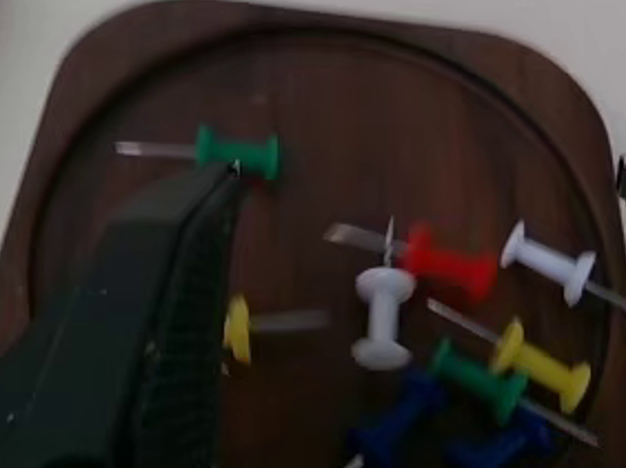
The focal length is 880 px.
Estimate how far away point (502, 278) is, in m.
0.142
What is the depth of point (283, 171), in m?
0.149
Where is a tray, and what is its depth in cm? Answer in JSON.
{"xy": [460, 131], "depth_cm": 15.8}
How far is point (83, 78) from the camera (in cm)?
14.7
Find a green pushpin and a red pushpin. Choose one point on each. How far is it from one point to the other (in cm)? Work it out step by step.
Green pushpin: pixel (456, 369), depth: about 12.9 cm
Red pushpin: pixel (471, 273), depth: about 14.1 cm
Offset across the image: about 1.3 cm
Depth offset = 14.1 - 12.9 = 1.2 cm
Distance = sqrt(offset across the image^2 + depth offset^2) = sqrt(1.3^2 + 1.2^2) = 1.8 cm
